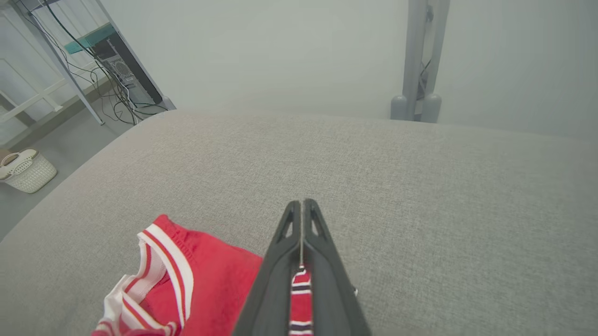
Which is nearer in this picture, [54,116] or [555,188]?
[555,188]

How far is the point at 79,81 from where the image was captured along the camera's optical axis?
161.3 cm

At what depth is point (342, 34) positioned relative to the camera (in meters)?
0.539

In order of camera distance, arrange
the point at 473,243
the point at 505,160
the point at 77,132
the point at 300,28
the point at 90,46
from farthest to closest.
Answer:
the point at 77,132
the point at 90,46
the point at 300,28
the point at 505,160
the point at 473,243

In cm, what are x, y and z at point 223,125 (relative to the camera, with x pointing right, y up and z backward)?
(-14.0, 11.4, -43.1)

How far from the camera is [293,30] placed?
577 mm

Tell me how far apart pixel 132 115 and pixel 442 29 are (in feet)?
5.359

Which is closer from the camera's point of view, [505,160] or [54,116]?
[505,160]

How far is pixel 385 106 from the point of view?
0.630m

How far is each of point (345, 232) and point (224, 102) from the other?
825 mm

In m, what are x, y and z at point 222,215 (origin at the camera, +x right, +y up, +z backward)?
(-0.088, -0.034, -0.266)

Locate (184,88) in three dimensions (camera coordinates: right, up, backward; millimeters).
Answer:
(-458, 392, -918)

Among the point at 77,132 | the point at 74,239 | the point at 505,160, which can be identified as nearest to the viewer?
the point at 505,160

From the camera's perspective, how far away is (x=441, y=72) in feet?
1.705

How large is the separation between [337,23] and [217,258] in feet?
1.888

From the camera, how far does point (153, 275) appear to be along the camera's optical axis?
8.12 inches

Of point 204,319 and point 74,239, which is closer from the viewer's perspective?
point 204,319

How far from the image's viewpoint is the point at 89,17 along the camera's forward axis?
178.4 centimetres

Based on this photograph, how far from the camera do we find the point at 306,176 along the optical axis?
27.7 cm

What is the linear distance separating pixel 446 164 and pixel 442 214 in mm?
70

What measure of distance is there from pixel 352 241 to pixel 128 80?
5.382 feet

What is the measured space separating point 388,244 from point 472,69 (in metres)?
0.519

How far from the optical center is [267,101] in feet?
2.592
